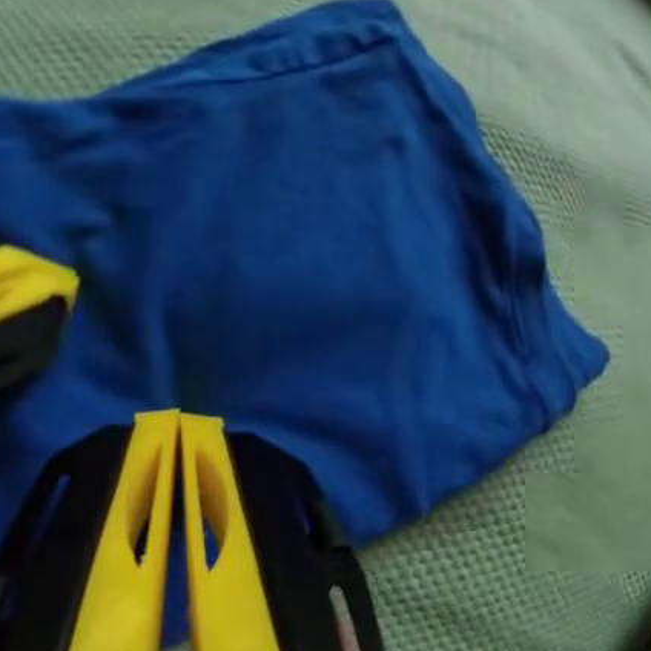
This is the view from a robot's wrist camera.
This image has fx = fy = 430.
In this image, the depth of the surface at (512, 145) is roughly 0.325 meters.
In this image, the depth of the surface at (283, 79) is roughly 0.238 meters.
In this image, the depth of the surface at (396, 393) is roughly 0.227 meters.
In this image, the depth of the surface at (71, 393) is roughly 0.174 meters.
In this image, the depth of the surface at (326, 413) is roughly 0.215 meters.
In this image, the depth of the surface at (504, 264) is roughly 0.257 meters.
